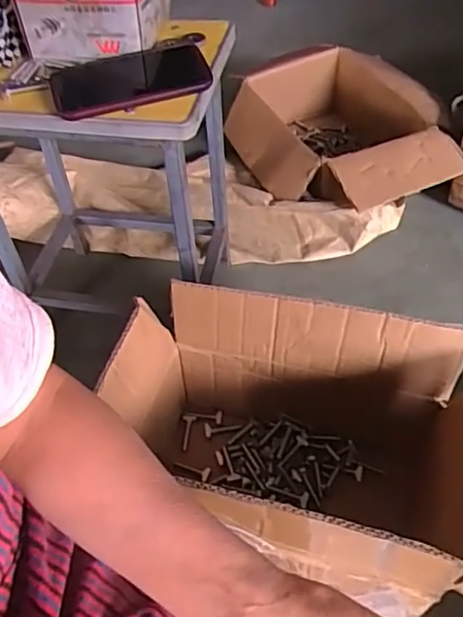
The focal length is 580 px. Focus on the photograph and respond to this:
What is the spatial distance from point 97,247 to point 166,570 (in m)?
0.827

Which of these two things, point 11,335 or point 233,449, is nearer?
point 11,335

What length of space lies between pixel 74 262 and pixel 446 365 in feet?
2.426

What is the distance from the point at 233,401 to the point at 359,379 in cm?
19.3

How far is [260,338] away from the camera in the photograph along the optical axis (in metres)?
0.704

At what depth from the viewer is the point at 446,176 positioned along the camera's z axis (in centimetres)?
104.8

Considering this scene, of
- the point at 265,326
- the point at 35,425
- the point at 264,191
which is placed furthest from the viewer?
the point at 264,191

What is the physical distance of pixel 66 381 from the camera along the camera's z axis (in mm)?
396

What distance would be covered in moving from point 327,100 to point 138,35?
32.33 inches

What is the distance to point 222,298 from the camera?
2.195ft

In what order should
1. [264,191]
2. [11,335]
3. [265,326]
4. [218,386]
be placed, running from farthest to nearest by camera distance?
[264,191], [218,386], [265,326], [11,335]

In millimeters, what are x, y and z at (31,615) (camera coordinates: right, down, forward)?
(-125, 193, 359)

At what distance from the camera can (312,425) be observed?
2.649 feet

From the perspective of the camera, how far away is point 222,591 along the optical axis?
1.068 ft

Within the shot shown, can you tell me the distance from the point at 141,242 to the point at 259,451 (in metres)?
0.456

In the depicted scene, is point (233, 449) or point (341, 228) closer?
point (233, 449)

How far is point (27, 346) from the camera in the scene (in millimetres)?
319

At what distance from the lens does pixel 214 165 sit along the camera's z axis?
904 mm

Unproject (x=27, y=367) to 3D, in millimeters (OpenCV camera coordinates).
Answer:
(-114, 33, 318)

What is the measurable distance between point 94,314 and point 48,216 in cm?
26.5

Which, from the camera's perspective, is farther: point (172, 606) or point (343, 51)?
point (343, 51)

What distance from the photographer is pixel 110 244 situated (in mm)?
1081

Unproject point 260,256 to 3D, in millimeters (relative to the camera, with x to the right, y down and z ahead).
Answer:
(53, -97, 1083)
